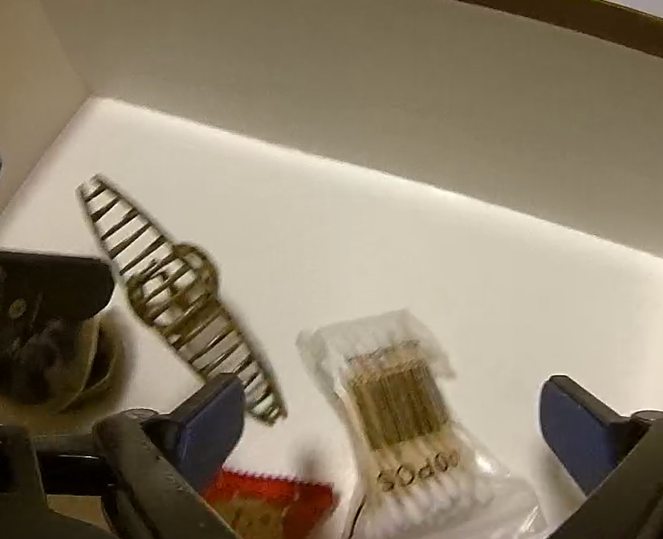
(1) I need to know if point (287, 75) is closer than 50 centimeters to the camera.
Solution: Yes.
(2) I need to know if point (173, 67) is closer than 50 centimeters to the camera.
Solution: Yes.
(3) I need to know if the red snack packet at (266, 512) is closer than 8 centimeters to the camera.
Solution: No.
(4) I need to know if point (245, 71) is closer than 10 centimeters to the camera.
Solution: No.
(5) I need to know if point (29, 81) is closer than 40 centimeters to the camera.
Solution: Yes.
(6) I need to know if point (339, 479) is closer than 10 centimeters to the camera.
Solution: No.
